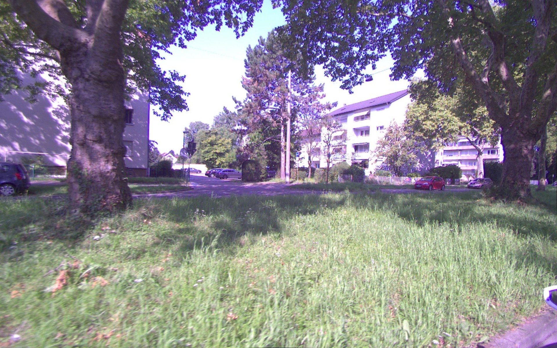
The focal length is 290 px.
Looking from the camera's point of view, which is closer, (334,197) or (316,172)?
(334,197)

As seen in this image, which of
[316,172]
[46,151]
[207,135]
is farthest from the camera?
[207,135]

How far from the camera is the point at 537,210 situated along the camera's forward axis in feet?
28.5

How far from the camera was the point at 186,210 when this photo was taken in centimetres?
628

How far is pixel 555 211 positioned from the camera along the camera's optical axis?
27.7 feet

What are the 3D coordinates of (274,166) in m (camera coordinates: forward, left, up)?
(35.89, 0.80, 1.18)

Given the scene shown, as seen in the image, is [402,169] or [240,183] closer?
[240,183]

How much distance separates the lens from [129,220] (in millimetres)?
4559

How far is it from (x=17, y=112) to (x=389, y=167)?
40.4m

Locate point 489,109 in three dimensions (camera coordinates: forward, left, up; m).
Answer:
(11.93, -8.72, 2.68)

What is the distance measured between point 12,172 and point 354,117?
48728 millimetres

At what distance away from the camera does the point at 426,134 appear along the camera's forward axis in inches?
1634

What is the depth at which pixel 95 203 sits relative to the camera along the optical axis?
446 cm

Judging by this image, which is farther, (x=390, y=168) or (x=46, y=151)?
(x=390, y=168)

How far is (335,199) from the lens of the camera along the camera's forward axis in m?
9.58

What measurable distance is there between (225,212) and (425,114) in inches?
1507

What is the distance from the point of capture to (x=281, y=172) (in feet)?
105

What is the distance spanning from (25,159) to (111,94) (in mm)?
24957

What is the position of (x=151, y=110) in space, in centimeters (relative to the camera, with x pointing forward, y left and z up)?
(1955, 886, 431)

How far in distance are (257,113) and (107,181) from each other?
26.8 metres

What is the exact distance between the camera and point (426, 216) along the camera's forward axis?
6.48 m

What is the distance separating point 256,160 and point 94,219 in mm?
26242

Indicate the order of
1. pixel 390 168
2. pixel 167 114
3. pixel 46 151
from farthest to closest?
pixel 390 168
pixel 46 151
pixel 167 114
